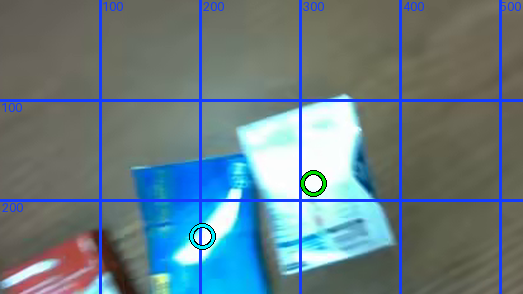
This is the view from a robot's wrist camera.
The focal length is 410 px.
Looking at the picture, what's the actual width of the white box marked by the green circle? 3.0 inches.
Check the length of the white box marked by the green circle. 4.4 inches.
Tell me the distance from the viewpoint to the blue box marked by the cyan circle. 11.7 inches.
